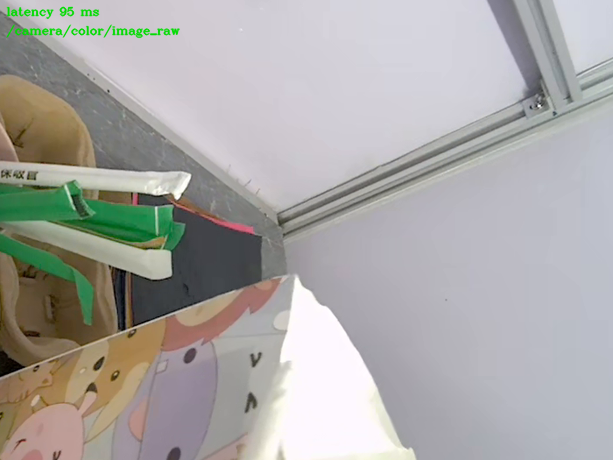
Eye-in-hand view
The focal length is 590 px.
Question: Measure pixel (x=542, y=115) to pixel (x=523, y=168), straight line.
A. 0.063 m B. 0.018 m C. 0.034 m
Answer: A.

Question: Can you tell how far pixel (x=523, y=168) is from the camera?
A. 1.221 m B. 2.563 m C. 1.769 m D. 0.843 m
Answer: D.

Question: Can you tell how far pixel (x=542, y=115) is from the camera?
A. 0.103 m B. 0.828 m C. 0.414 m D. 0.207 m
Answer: B.

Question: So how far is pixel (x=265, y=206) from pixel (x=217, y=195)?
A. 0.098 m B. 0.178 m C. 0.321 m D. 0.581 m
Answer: B.

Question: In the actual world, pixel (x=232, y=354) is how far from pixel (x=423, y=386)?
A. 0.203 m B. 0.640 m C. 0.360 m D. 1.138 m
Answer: B.

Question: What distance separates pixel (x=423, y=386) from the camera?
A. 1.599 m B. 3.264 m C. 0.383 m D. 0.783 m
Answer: D.

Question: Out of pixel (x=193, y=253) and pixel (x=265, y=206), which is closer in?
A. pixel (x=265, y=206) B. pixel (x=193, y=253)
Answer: B.

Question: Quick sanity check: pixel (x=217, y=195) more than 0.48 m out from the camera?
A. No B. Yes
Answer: B.

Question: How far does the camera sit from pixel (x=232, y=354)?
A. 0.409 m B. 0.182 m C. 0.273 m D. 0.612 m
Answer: B.

